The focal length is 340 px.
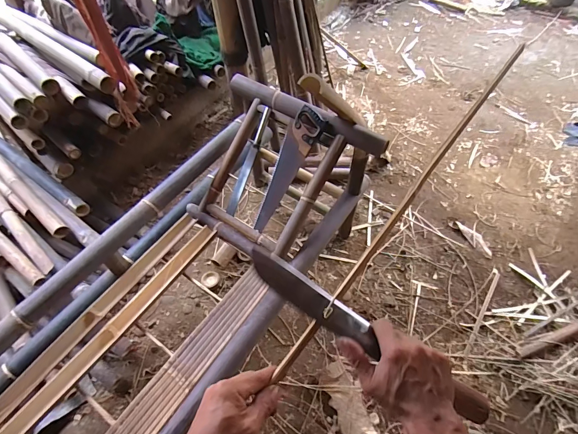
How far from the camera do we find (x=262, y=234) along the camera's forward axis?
3.984 feet

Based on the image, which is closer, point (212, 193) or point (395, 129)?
point (212, 193)

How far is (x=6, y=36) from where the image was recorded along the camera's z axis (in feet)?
4.73

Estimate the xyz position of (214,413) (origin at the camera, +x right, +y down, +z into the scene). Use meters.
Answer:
(-0.072, 0.191, 0.324)

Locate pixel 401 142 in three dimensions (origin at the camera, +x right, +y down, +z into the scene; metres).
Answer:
(0.638, -0.421, 1.905)

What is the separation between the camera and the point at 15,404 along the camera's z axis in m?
0.90

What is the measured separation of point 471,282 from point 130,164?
174.6 cm

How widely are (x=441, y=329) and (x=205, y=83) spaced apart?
1630mm

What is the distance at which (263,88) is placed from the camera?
4.141 feet

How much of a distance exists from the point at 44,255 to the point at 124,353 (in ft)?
1.53

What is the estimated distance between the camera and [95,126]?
1.54 m

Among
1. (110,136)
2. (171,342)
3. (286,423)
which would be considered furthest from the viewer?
(110,136)

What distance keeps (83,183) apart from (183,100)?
666mm

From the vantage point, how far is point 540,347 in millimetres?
1270

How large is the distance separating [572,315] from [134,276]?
5.426ft

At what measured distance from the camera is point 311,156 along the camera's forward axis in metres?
1.82

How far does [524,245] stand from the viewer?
151.1cm

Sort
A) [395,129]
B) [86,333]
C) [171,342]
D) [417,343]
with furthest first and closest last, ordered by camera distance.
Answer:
[395,129] → [171,342] → [86,333] → [417,343]

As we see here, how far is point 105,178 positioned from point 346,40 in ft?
6.19

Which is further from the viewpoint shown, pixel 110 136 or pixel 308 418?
pixel 110 136

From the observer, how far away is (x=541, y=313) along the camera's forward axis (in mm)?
1341

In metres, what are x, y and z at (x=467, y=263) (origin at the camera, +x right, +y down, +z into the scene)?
(0.786, 0.206, 1.484)

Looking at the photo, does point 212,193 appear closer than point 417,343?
No
